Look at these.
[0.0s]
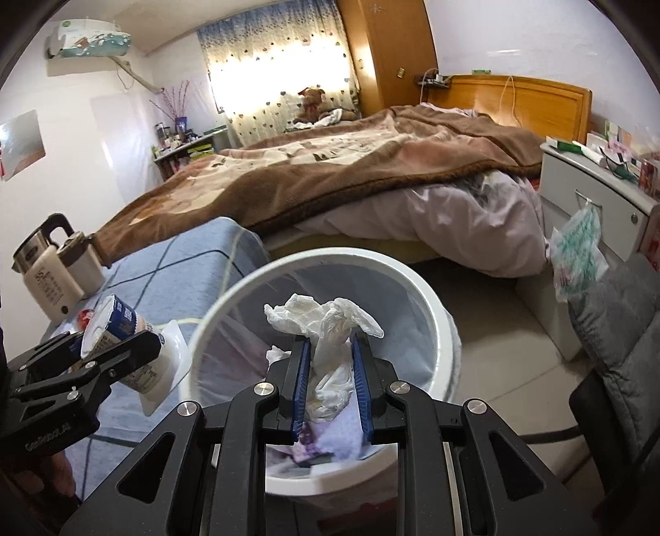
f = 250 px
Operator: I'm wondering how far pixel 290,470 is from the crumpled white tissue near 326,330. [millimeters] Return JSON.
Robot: {"result_mm": 158}
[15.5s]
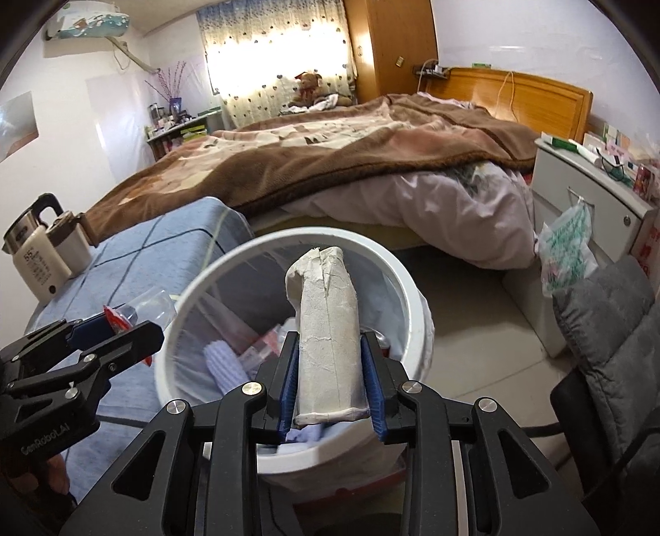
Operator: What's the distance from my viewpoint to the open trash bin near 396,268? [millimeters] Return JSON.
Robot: {"result_mm": 209}
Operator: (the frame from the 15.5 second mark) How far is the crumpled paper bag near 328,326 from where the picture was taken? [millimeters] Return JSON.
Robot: {"result_mm": 98}
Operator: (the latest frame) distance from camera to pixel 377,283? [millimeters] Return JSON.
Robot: {"result_mm": 238}
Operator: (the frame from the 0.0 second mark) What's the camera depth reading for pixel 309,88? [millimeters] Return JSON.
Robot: {"result_mm": 2038}
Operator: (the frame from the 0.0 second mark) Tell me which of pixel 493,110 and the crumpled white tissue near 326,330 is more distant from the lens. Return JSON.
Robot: {"result": "pixel 493,110"}
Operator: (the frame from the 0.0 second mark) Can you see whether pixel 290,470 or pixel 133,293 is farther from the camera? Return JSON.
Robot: {"result": "pixel 133,293"}
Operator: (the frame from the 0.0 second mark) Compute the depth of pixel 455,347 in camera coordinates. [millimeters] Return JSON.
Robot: {"result_mm": 158}
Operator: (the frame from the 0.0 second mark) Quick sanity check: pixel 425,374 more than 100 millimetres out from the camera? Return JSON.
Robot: {"result": true}
